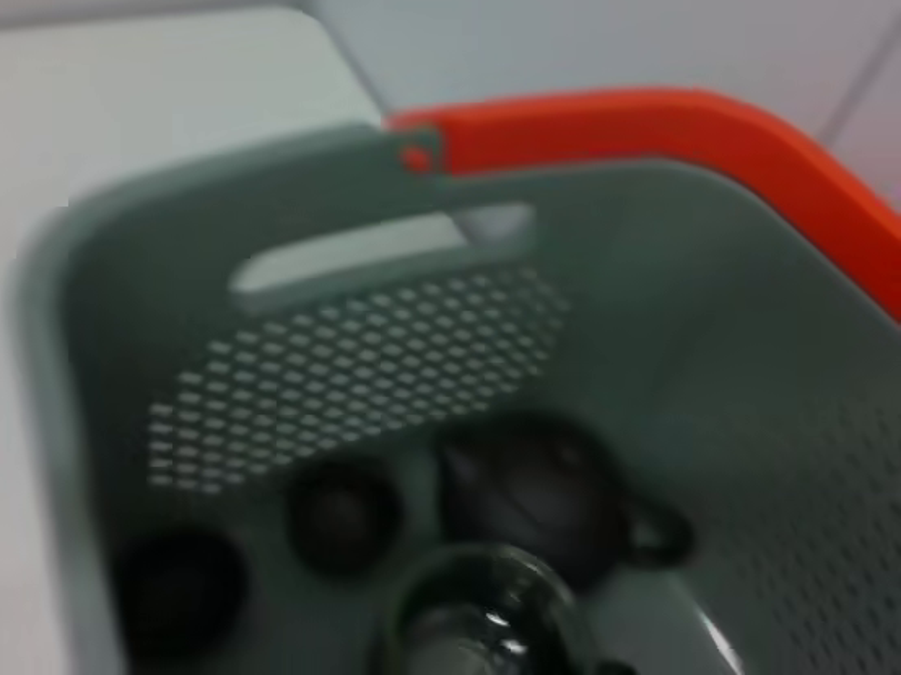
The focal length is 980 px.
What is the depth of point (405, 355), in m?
0.384
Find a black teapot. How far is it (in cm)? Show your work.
Location: (531, 483)
Opposite edges: (436, 450), (689, 553)
Apparent size = √((689 − 436)² + (553 − 450)²) = 273 px
Physical size ≈ 11.7 cm
Distance = focal length × physical size / apparent size = 980 × 11.7 / 273 = 42.0 cm
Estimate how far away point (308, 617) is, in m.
0.380
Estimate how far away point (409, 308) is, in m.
0.361
